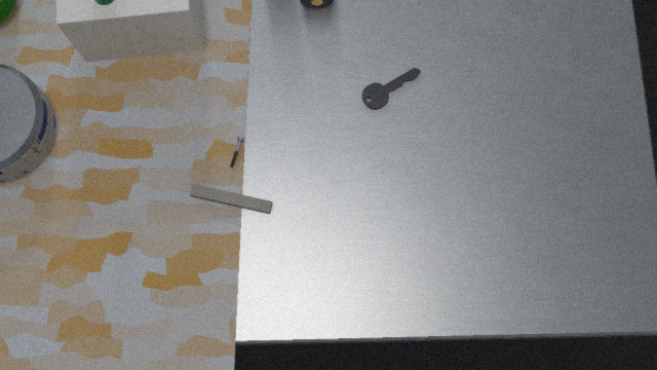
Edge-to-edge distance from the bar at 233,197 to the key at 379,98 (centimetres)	10 cm
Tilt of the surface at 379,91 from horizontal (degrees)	0 degrees
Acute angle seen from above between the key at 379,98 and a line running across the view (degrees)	31 degrees
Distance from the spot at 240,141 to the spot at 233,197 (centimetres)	4 cm
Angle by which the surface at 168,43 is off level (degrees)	90 degrees
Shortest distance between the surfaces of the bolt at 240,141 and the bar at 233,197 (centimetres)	2 cm
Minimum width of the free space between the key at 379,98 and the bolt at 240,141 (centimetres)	10 cm
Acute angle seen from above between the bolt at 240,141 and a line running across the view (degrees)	74 degrees
